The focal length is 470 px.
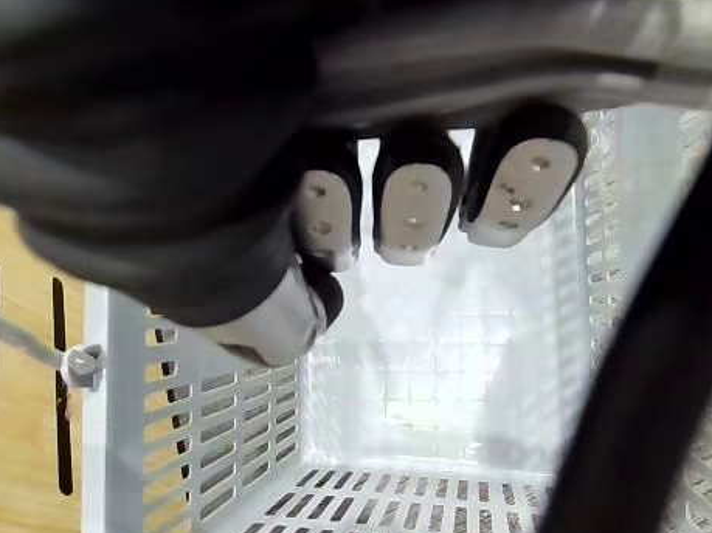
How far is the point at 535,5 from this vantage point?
65 millimetres

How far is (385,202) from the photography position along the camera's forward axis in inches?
3.72

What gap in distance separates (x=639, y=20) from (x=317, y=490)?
34.0 cm

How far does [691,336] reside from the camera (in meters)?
0.065

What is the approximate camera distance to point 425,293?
386mm

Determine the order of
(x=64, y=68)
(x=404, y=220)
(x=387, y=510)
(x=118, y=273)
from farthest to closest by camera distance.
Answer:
(x=387, y=510)
(x=404, y=220)
(x=118, y=273)
(x=64, y=68)

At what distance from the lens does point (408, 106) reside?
0.075m

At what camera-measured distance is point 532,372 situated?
36.0 centimetres

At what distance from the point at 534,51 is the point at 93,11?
0.182ft

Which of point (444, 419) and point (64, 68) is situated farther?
point (444, 419)

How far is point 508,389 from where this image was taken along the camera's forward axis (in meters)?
0.364

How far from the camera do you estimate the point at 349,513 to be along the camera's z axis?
0.305 meters

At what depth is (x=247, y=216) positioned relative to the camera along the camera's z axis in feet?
0.223

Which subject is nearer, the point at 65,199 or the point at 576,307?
the point at 65,199

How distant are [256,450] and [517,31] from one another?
31.3cm

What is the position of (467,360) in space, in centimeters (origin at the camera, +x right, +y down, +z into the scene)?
(8.8, 7.4, 37.4)

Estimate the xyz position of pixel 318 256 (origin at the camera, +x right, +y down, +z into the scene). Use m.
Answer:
(-0.009, -0.002, 0.108)

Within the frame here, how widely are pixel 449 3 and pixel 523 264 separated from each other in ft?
1.075

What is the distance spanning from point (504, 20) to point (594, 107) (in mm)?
23

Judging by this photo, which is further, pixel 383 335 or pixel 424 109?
pixel 383 335

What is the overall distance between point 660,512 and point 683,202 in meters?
0.044

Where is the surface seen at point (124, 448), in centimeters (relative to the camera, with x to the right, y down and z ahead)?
(-11.1, 8.8, 21.8)

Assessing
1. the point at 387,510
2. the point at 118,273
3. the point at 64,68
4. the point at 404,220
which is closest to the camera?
the point at 64,68
